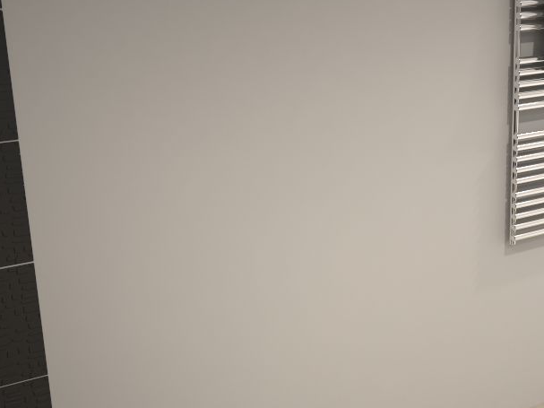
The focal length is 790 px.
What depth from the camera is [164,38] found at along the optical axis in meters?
1.85

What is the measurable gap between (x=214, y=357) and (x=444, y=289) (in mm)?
750

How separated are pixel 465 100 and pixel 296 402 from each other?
99 cm

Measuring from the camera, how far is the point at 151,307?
6.53 feet

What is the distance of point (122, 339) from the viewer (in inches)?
77.9

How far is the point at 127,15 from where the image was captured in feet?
5.91

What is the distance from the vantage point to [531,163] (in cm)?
244

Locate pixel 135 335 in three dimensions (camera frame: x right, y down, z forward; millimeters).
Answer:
(-333, 322, 1992)

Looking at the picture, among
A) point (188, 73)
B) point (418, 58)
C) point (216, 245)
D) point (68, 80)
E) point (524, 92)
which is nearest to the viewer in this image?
point (68, 80)

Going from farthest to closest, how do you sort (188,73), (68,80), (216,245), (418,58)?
(418,58), (216,245), (188,73), (68,80)

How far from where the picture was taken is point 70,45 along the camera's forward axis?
1.76m

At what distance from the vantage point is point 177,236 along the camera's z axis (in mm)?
1978

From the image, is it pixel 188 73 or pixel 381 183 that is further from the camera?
pixel 381 183

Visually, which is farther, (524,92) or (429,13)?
(524,92)

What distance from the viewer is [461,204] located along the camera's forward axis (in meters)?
2.36

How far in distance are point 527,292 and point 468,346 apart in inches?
10.8

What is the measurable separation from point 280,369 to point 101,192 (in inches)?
28.3

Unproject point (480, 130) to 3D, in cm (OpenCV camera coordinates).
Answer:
(62, -22, 232)

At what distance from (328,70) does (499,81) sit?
59cm

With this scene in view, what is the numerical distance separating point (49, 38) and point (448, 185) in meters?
1.20

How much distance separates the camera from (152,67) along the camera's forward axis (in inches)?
72.9

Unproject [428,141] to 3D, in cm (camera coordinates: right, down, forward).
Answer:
(45, -18, 225)

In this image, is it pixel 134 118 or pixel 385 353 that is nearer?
pixel 134 118
